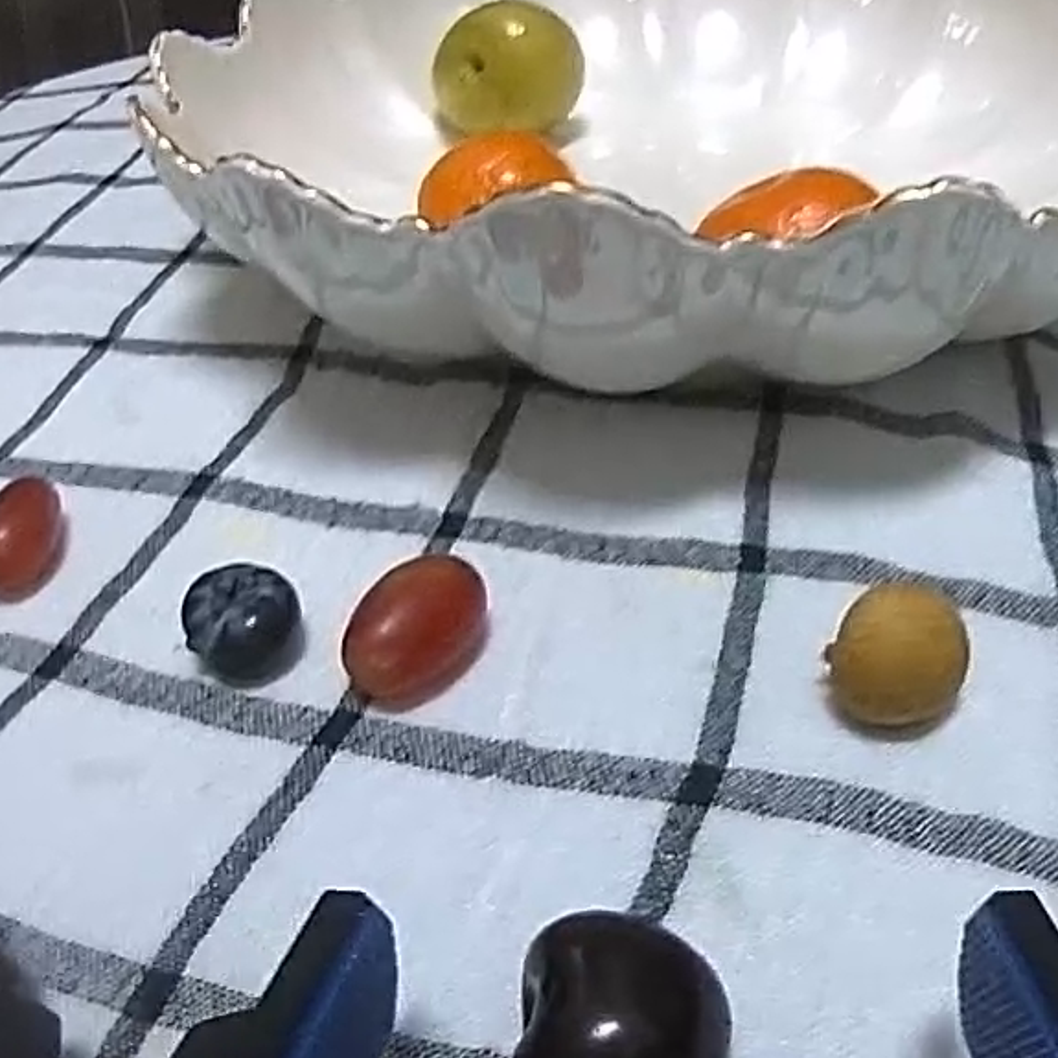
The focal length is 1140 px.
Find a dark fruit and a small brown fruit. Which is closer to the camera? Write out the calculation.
Dark fruit: at (624, 1042), depth ≈ 12.0 cm
Small brown fruit: at (900, 643), depth ≈ 17.1 cm
Depths: 12.0 < 17.1
Answer: dark fruit
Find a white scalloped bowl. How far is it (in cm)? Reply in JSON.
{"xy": [1033, 146], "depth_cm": 31.1}
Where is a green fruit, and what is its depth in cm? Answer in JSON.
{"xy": [512, 54], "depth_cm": 31.4}
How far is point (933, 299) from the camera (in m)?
0.20
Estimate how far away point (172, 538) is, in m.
0.21
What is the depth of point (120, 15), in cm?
54.5
